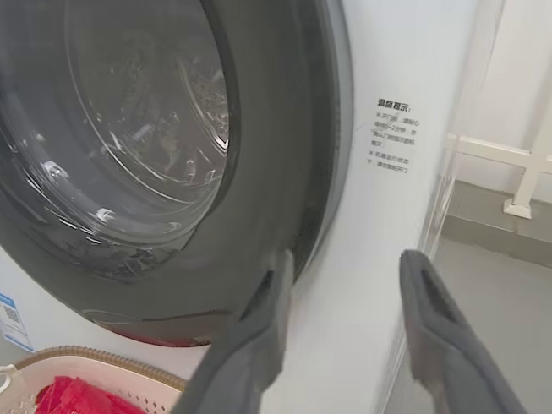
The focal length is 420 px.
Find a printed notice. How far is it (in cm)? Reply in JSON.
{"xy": [390, 150], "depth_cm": 28.6}
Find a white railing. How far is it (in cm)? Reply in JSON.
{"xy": [533, 159], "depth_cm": 109.7}
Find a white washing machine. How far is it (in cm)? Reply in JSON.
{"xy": [184, 49], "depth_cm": 34.6}
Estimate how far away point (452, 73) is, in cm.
25.3
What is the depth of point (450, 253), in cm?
109.7
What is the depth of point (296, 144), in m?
0.27
